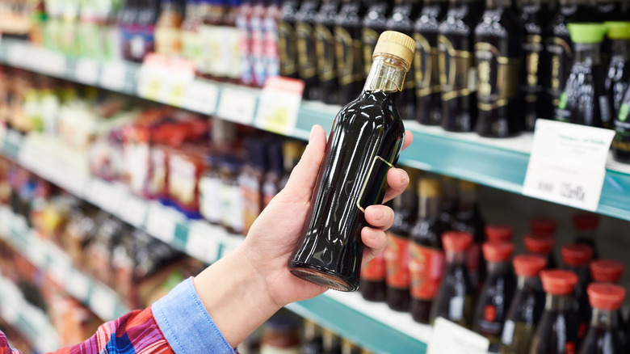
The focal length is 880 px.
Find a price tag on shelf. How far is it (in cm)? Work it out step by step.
Location: (568, 163)
Opposite edges: (554, 201), (581, 125)
Apparent size = √((581 − 554)² + (201 − 125)²) = 81 px
True size ≈ 6.8 cm
Depth = focal length × true size / apparent size = 880 × 6.8 / 81 = 73.9 cm
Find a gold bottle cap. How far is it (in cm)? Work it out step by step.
Location: (396, 45)
Opposite edges: (376, 42), (414, 49)
Apparent size = √((414 − 376)² + (49 − 42)²) = 39 px
True size ≈ 3.1 cm
Depth = focal length × true size / apparent size = 880 × 3.1 / 39 = 69.9 cm
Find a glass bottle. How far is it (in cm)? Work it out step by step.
Location: (354, 171)
Opposite edges: (317, 283), (400, 33)
Apparent size = √((400 − 317)² + (283 − 33)²) = 263 px
True size ≈ 21.9 cm
Depth = focal length × true size / apparent size = 880 × 21.9 / 263 = 73.3 cm
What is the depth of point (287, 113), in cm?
101.6
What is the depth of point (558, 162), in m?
0.739
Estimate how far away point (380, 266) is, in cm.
102.6
